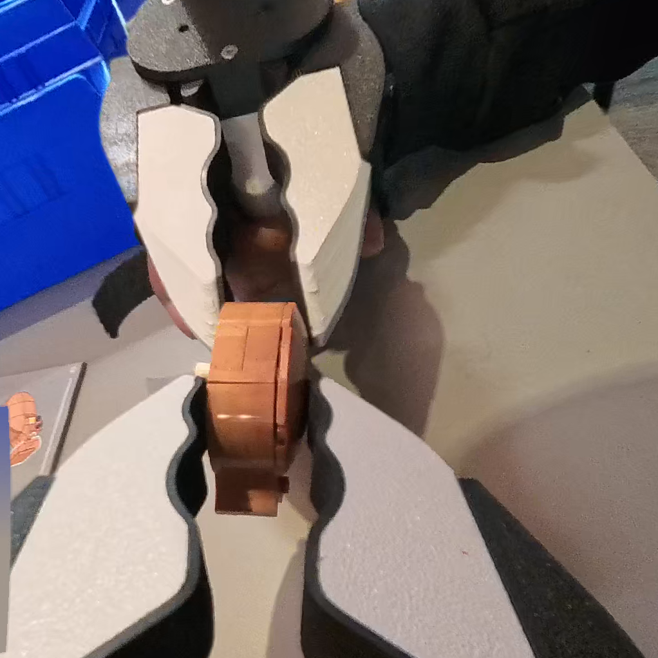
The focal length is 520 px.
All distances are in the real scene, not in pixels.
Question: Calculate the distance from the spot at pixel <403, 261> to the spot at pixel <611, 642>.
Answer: About 23.3 centimetres.

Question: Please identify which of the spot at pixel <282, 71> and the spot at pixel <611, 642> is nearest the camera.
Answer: The spot at pixel <611, 642>.

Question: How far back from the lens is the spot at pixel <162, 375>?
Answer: About 26.2 centimetres.

